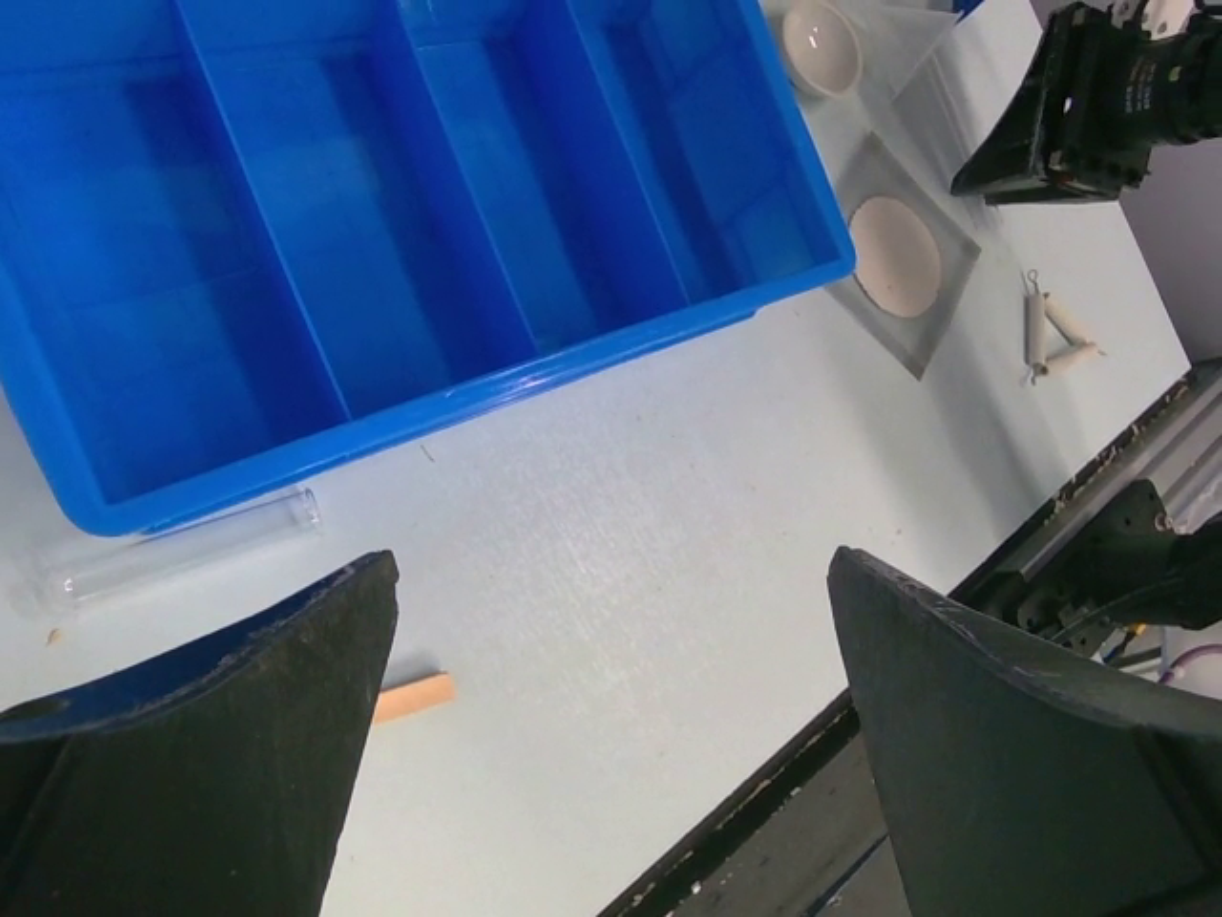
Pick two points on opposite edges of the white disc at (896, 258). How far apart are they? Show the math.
Actual size: about 8.4 cm
Endpoints: (889, 197), (904, 317)
Size in the image = sqrt((904 - 889)^2 + (317 - 197)^2) = 121 px
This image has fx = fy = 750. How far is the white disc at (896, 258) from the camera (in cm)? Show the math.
Distance from the camera = focal length * actual size / size in the image = 750 * 8.4 / 121 = 52.1 cm
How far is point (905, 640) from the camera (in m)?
0.109
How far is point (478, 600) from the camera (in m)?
0.354
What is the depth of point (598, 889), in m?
0.363
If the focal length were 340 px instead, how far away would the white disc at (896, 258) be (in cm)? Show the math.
Distance from the camera = focal length * actual size / size in the image = 340 * 8.4 / 121 = 23.6 cm
